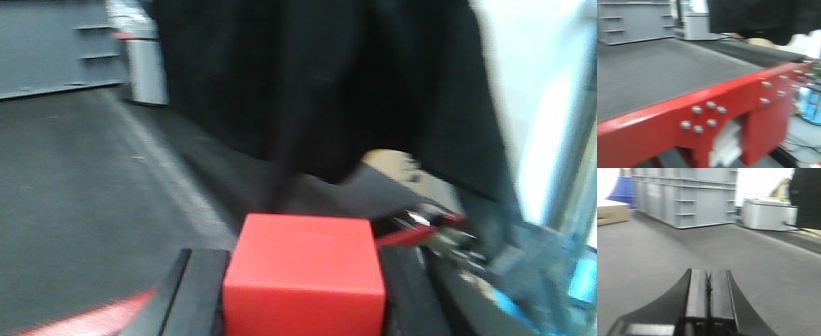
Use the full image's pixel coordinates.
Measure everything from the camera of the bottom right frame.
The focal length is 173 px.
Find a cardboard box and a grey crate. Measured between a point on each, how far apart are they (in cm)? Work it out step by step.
Cardboard box: at (611, 211), depth ≈ 82.4 cm
Grey crate: at (684, 196), depth ≈ 79.9 cm
Gap across the image ≈ 35.6 cm
Depth gap = 82.4 - 79.9 = 2.5 cm
Distance = √(gap across the image² + depth gap²) = √(35.6² + 2.5²) = 35.7 cm
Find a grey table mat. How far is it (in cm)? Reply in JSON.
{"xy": [649, 259], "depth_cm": 49.6}
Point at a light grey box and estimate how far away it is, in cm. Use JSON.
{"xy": [768, 213], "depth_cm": 91.0}
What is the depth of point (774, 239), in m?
0.806
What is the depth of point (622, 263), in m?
0.461
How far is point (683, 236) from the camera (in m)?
0.726
